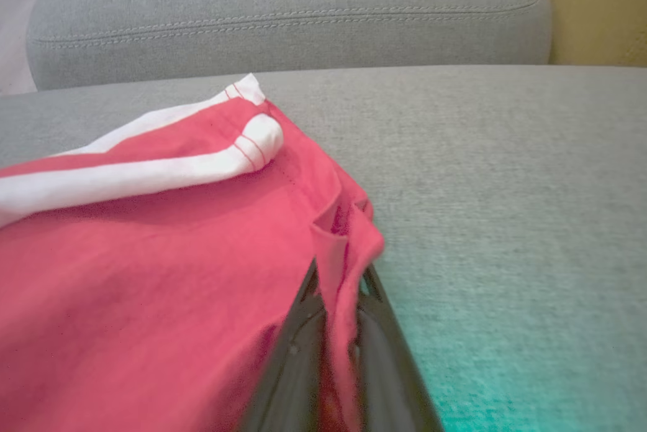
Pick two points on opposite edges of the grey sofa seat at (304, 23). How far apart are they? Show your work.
Actual size ≈ 51.2 cm
Edge pixels: (27, 38), (549, 10)
Apparent size = √((549 − 27)² + (38 − 10)²) = 523 px
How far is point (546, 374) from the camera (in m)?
0.088
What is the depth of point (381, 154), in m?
0.134
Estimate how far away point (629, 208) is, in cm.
11.6
